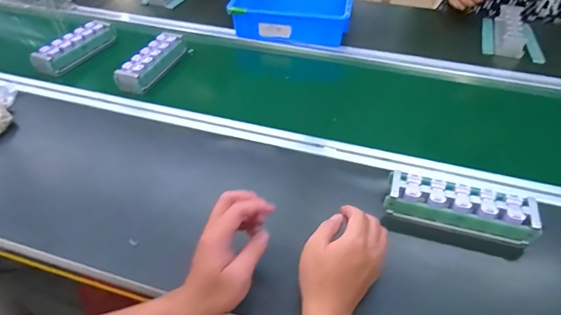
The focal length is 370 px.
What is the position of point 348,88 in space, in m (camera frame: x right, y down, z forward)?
(0.175, -0.175, 0.942)

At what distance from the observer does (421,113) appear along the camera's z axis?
89.5cm

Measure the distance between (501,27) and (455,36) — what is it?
0.125 metres

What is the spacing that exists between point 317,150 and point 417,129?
39.2 centimetres

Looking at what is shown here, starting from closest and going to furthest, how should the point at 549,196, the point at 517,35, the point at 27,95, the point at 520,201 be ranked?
the point at 520,201 → the point at 549,196 → the point at 27,95 → the point at 517,35

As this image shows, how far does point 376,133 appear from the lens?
0.956m

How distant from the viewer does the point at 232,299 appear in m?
0.387

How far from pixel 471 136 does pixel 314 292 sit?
2.133ft

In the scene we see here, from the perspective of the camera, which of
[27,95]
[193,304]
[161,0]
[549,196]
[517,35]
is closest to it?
[193,304]

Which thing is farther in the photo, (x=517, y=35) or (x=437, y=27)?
(x=437, y=27)

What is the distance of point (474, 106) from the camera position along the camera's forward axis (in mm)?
841

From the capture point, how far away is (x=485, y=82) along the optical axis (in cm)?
82.6

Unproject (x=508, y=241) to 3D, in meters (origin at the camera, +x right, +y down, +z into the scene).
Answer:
(0.313, 0.116, 0.493)

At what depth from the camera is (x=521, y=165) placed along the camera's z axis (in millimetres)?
821

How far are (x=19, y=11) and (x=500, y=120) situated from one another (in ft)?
4.469

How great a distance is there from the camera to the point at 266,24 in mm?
903

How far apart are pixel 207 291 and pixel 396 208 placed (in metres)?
0.286

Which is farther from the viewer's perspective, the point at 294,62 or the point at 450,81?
the point at 294,62

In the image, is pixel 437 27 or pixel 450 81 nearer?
pixel 450 81

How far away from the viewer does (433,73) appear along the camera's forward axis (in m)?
0.865

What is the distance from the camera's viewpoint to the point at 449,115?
0.870 metres

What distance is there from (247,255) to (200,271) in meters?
0.053

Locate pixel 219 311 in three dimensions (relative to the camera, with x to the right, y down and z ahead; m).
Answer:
(-0.064, 0.164, 0.388)
